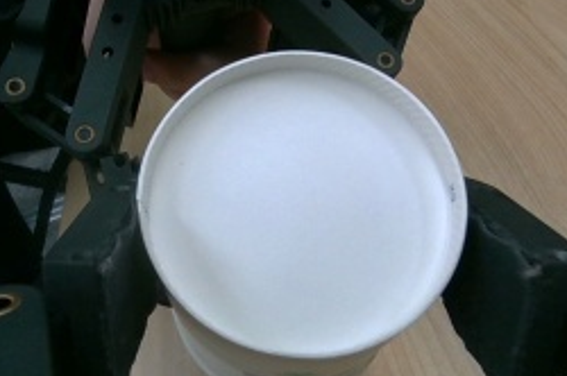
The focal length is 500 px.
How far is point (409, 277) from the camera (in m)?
0.080
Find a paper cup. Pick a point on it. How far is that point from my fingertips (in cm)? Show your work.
Where the fingertips would meet: at (292, 212), depth ~ 11.2 cm
Paper cup: at (302, 202), depth ~ 8.4 cm
Ahead = object depth - fingertip depth = 8.4 - 11.2 = -2.8 cm
Right of the fingertips ~ 0.0 cm
Down from the fingertips ~ -0.3 cm
Total distance = sqrt(ahead**2 + right**2 + down**2) = sqrt((-2.8)**2 + 0.0**2 + (-0.3)**2) = 2.8 cm
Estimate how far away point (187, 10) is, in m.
0.148
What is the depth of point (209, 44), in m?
0.178
